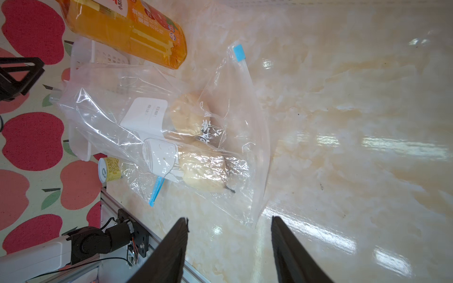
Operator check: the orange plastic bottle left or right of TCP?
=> left
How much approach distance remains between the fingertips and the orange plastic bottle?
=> 9.7 inches
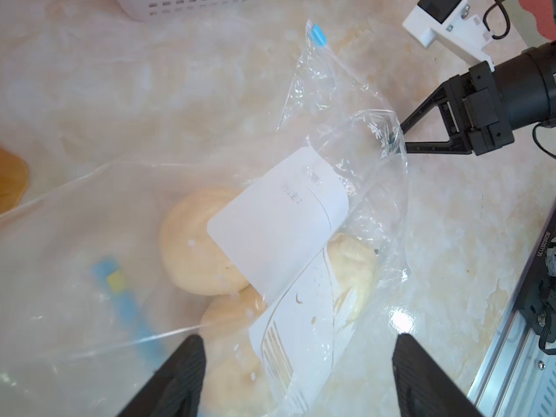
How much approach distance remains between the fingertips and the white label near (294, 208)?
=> 2.4 inches
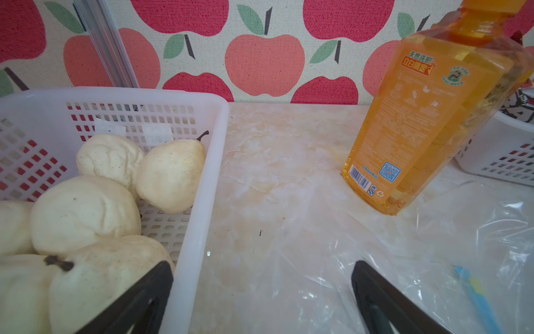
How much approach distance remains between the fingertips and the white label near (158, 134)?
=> 7.4 inches
